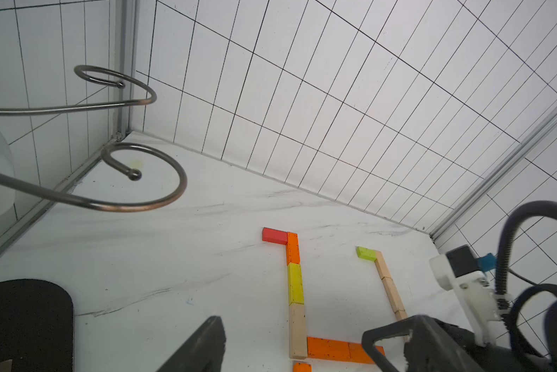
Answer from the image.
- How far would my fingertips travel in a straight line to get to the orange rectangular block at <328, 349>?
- Something like 41.3 centimeters.
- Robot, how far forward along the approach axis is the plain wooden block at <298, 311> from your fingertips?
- Looks like 25.2 centimeters.
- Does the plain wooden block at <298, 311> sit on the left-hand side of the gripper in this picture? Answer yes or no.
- Yes
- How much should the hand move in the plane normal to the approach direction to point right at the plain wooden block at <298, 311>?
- Move 2.9 centimeters left and 31.6 centimeters down.
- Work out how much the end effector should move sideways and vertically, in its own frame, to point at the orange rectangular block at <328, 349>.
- Go 2.8 centimeters right and 35.6 centimeters down.
